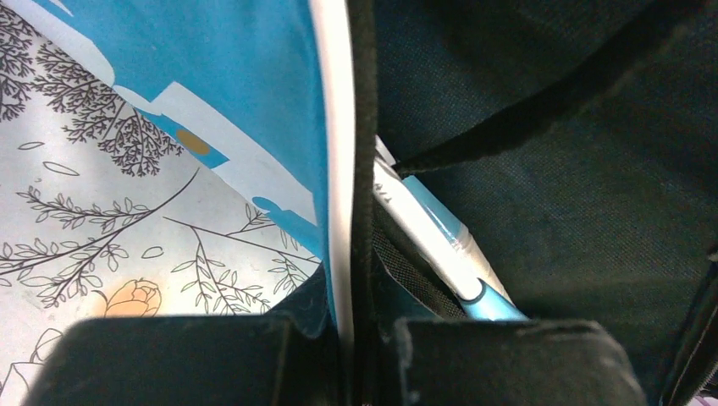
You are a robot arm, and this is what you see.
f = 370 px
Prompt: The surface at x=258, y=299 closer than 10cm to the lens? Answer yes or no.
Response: No

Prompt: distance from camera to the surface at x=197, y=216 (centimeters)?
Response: The surface at x=197, y=216 lies at roughly 14.1cm from the camera.

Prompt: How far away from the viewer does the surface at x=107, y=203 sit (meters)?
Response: The depth of the surface at x=107, y=203 is 0.123m.

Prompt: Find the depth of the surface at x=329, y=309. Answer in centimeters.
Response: The estimated depth of the surface at x=329, y=309 from the camera is 8.1cm.

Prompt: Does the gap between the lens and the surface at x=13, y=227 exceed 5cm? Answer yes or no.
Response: Yes

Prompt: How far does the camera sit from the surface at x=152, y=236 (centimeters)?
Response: The distance from the camera to the surface at x=152, y=236 is 13.2cm.

